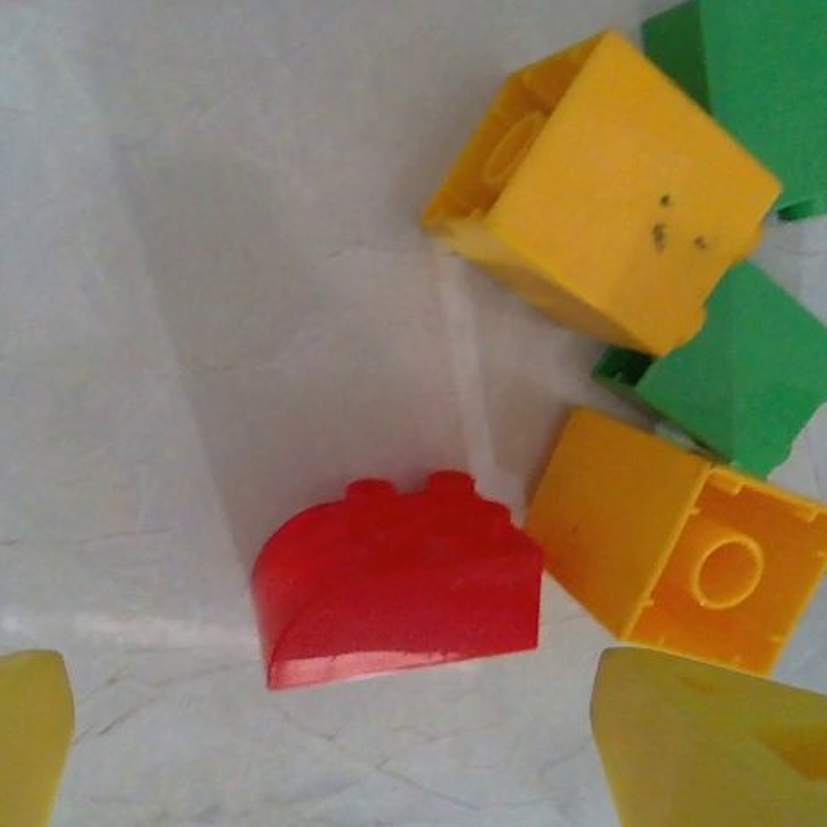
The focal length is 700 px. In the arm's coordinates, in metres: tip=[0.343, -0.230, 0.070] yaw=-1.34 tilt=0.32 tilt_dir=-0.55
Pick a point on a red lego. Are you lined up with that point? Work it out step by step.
Red lego: pixel (381, 579)
Where the gripper would land: (291, 588)
Offset right in the picture ≈ 0.014 m
Offset up in the picture ≈ 0.003 m
Picture right, in the arm's axes = (cos(yaw), sin(yaw)) = (cos(-1.34), sin(-1.34)) = (0.229, -0.973)
Picture up, in the arm's axes = (-sin(yaw), cos(yaw)) = (0.973, 0.229)
Move = offset right × picture right + offset up × picture up = 0.014 × (0.229, -0.973) + 0.003 × (0.973, 0.229) = (0.006, -0.013) m
Target = tip + move = (0.343, -0.230) + (0.006, -0.013) = (0.349, -0.243) m
Distance to move = √(0.006² + (-0.013)²) = 0.014 m
Lined up (within 0.02 m)? 0.014 < 0.02, so yes
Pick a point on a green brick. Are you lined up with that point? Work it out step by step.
Green brick: pixel (751, 379)
Where the gripper would land: (291, 588)
Offset right in the picture ≈ 0.090 m
Offset up in the picture ≈ 0.032 m
Picture right, in the arm's axes = (cos(yaw), sin(yaw)) = (cos(-1.34), sin(-1.34)) = (0.229, -0.973)
Picture up, in the arm's axes = (-sin(yaw), cos(yaw)) = (0.973, 0.229)
Move = offset right × picture right + offset up × picture up = 0.090 × (0.229, -0.973) + 0.032 × (0.973, 0.229) = (0.052, -0.080) m
Target = tip + move = (0.343, -0.230) + (0.052, -0.080) = (0.395, -0.310) m
Distance to move = √(0.052² + (-0.080)²) = 0.095 m
Lined up (within 0.02 m)? 0.095 ≥ 0.02, so no
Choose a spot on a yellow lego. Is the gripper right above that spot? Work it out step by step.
Yellow lego: pixel (595, 192)
Where the gripper would land: (291, 588)
Offset right in the picture ≈ 0.044 m
Offset up in the picture ≈ 0.064 m
Picture right, in the arm's axes = (cos(yaw), sin(yaw)) = (cos(-1.34), sin(-1.34)) = (0.229, -0.973)
Picture up, in the arm's axes = (-sin(yaw), cos(yaw)) = (0.973, 0.229)
Move = offset right × picture right + offset up × picture up = 0.044 × (0.229, -0.973) + 0.064 × (0.973, 0.229) = (0.072, -0.028) m
Target = tip + move = (0.343, -0.230) + (0.072, -0.028) = (0.415, -0.258) m
Distance to move = √(0.072² + (-0.028)²) = 0.077 m
Lined up (within 0.02 m)? 0.077 ≥ 0.02, so no
